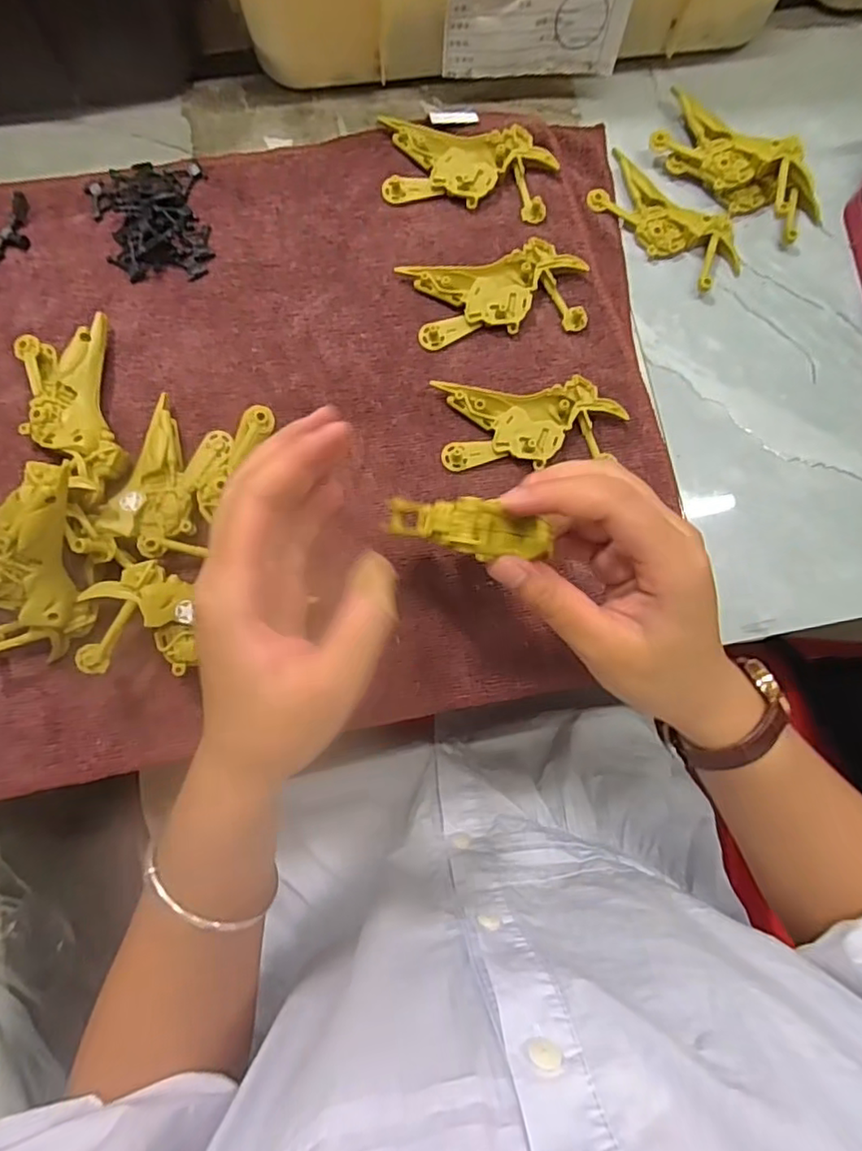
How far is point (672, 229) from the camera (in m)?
0.359
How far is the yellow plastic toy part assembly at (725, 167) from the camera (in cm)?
36.4
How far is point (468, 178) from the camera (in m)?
0.353
